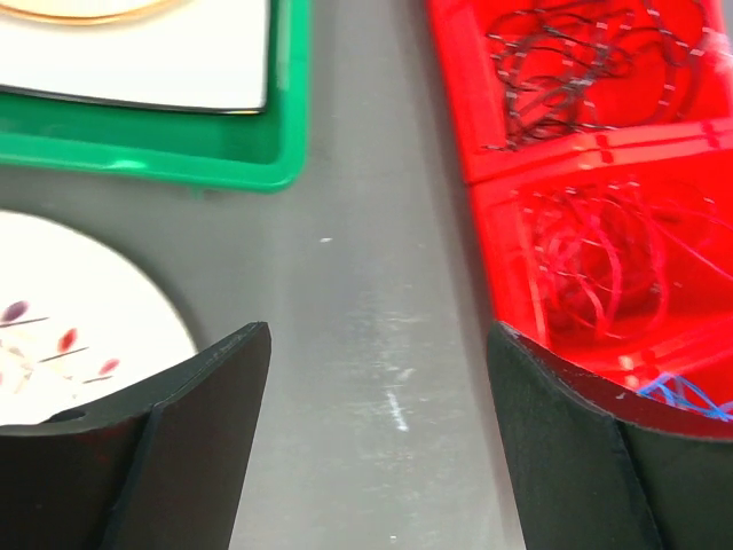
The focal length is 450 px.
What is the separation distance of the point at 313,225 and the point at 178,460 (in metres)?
0.197

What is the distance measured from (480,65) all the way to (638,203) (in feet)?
0.519

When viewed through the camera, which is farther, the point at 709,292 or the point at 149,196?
the point at 709,292

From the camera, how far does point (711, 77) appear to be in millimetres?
285

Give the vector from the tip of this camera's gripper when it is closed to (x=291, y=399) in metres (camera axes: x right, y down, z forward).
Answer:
(-0.047, 0.052, 0.108)

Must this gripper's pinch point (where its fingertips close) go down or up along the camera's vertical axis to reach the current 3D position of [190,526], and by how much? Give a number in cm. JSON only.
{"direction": "down", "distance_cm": 3.1}

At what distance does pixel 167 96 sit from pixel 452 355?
22.3 cm

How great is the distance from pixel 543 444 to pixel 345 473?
0.631 feet

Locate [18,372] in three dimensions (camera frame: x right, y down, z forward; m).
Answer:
(-0.168, 0.046, 0.210)

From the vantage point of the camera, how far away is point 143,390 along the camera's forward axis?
0.089m

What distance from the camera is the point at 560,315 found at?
31.0cm

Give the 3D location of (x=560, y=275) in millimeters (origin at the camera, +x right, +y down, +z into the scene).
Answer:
(133, 0, 315)

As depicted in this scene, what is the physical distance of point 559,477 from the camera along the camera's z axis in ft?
0.292

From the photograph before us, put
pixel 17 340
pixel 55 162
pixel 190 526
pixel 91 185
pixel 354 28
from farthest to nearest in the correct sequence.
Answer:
pixel 354 28
pixel 91 185
pixel 17 340
pixel 55 162
pixel 190 526

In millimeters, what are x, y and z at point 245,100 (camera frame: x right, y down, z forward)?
(-68, -94, 237)

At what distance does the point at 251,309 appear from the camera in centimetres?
25.4

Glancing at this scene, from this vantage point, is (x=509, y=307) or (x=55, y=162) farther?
(x=509, y=307)

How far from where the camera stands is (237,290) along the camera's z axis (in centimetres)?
25.2

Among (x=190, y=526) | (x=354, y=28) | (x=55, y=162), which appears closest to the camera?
(x=190, y=526)

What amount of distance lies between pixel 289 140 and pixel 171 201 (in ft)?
0.276

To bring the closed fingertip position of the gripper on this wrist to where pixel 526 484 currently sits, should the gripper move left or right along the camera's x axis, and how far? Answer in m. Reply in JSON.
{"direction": "right", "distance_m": 0.037}

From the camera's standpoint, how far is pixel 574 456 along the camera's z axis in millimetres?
82

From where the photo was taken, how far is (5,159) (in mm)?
172

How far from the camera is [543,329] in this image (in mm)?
259

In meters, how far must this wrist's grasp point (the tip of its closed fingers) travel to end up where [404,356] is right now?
0.137

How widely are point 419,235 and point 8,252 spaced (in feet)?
0.718

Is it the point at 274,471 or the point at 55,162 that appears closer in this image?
the point at 55,162
